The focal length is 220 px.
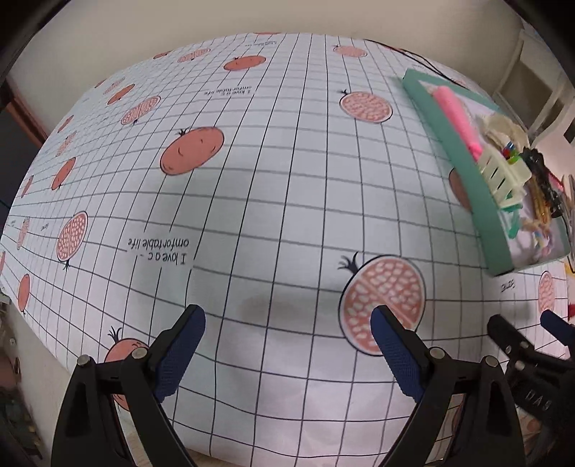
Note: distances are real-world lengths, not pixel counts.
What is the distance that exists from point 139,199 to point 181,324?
147 mm

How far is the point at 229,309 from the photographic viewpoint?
0.449 ft

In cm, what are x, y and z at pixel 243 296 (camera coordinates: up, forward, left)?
(-3.2, 13.9, 2.8)

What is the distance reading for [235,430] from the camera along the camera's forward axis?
10.7 centimetres

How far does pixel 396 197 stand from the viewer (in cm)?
16.1

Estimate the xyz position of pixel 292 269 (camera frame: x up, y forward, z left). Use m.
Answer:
(-0.015, 0.144, -0.004)

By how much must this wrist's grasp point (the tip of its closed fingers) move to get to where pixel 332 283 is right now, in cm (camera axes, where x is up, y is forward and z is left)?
(1.1, 1.0, -3.0)

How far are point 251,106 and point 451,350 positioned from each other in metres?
0.30

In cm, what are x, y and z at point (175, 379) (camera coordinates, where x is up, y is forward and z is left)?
(-5.4, 7.0, 4.5)

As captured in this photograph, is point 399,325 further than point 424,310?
No

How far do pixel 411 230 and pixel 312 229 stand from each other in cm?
7.8

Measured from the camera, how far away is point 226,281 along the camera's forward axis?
143 millimetres

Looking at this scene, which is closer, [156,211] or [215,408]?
[215,408]

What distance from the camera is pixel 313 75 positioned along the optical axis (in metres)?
0.23

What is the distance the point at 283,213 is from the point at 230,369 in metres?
0.11

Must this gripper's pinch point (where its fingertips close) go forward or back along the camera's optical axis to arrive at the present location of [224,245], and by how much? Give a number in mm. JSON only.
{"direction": "forward", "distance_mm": 22}

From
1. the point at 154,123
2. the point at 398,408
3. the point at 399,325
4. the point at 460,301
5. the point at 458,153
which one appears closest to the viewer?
the point at 399,325

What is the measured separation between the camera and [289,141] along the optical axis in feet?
0.60

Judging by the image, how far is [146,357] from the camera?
0.06 metres

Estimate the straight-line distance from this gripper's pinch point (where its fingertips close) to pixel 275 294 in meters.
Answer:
0.01

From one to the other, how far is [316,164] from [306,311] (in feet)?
0.39

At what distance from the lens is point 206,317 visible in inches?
5.32

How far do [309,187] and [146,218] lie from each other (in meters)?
0.14

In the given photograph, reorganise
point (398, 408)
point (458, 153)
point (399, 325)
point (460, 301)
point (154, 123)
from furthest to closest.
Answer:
point (154, 123), point (458, 153), point (460, 301), point (398, 408), point (399, 325)

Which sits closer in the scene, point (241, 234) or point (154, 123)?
point (241, 234)

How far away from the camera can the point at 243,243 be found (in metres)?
0.15

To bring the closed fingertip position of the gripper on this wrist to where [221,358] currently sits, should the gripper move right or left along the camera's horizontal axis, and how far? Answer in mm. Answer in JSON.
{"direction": "left", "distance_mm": 42}
